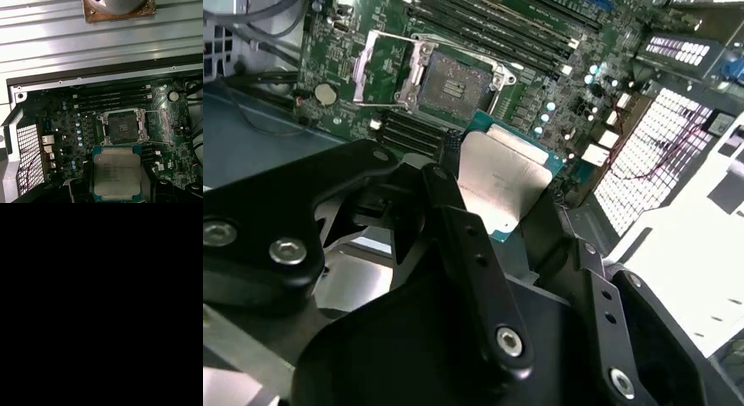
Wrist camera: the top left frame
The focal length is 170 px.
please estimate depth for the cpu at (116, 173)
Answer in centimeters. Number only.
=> 15
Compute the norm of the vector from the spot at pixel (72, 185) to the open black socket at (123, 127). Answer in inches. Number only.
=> 10
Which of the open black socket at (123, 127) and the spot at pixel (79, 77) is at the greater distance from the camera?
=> open black socket at (123, 127)
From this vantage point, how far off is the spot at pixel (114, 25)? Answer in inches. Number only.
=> 15
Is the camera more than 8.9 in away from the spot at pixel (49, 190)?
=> no
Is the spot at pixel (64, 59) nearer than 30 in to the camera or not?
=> yes
